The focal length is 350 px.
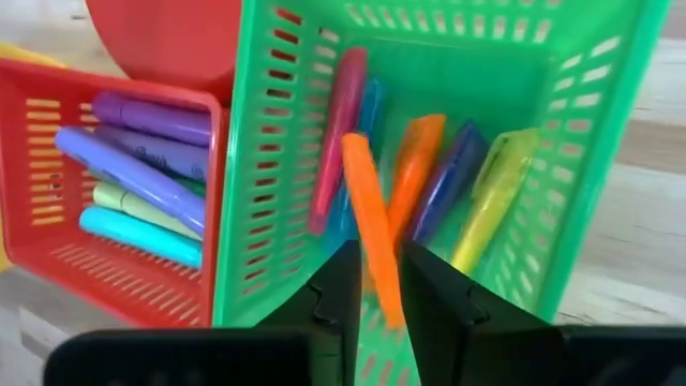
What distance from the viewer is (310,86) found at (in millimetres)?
149

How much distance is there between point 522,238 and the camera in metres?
0.12

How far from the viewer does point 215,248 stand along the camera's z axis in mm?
138

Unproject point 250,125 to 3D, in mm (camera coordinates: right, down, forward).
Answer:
(-37, -24, 127)

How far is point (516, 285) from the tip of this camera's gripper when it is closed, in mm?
47

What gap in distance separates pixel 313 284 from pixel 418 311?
0.03m

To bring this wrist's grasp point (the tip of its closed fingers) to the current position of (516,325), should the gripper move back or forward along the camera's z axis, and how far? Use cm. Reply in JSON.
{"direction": "back", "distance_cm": 5.2}

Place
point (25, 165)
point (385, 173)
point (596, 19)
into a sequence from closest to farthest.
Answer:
point (596, 19) < point (385, 173) < point (25, 165)

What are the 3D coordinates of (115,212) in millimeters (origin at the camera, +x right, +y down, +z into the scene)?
(-148, 13, 216)

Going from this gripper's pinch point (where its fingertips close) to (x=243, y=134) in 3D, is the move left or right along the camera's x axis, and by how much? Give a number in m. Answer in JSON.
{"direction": "left", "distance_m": 0.049}

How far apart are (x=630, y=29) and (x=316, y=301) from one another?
0.302 ft

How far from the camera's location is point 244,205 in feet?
0.45

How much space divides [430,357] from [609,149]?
2.52 inches

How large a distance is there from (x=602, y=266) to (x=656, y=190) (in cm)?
3.4

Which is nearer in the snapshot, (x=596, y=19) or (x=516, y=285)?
(x=596, y=19)

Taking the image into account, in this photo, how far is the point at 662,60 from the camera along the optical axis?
11.8cm

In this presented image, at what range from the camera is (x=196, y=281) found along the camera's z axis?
19.4 centimetres

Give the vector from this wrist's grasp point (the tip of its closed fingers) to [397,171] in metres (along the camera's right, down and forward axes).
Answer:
(0.009, -0.027, 0.034)

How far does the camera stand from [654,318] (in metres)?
0.13

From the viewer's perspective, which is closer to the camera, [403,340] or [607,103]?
[607,103]

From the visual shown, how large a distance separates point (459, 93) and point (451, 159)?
0.091ft

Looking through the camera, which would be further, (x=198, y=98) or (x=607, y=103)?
(x=198, y=98)

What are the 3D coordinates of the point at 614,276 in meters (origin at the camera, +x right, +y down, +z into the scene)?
(0.103, 0.033, 0.133)

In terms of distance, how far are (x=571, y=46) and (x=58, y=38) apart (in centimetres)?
31.6

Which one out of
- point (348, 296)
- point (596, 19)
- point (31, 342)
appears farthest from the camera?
point (31, 342)

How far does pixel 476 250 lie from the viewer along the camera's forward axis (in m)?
0.14

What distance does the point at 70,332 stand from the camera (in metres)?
0.30
